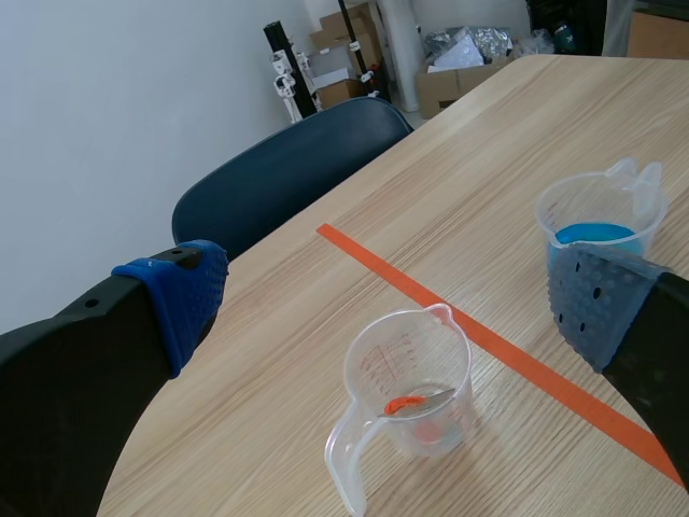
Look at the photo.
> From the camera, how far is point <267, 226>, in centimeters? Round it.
approx. 70 centimeters
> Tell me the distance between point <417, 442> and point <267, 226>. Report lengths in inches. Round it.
approx. 19 inches
